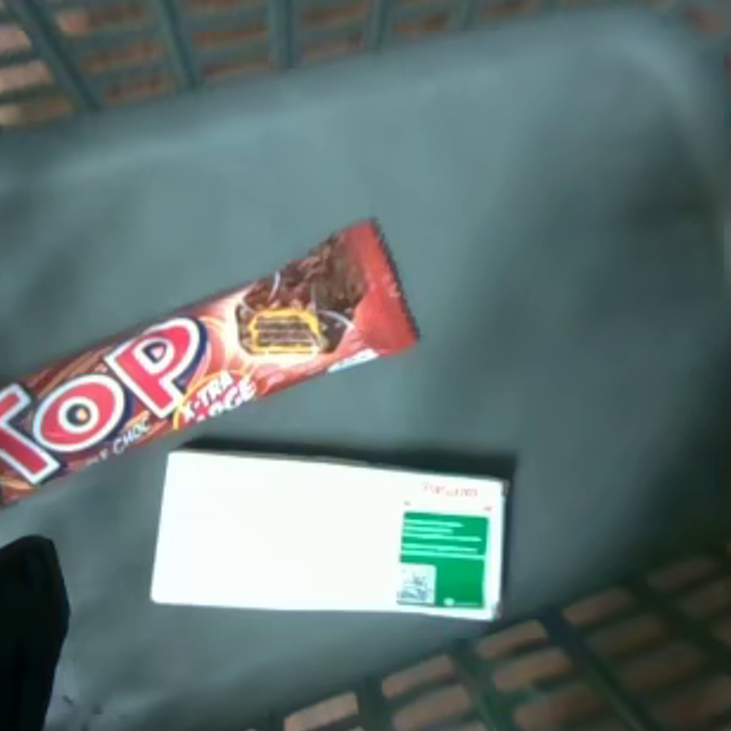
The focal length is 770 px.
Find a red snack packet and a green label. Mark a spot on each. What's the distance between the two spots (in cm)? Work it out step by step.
Red snack packet: at (316, 319), depth: about 29.1 cm
Green label: at (445, 542), depth: about 28.4 cm
Gap in the image plane: about 9.5 cm
Depth gap = 29.1 - 28.4 = 0.7 cm
Distance = sqrt(gap in the image plane^2 + depth gap^2) = sqrt(9.5^2 + 0.7^2) = 9.5 cm
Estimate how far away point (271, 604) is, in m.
0.271
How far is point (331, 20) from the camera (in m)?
0.273
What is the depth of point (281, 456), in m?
0.284
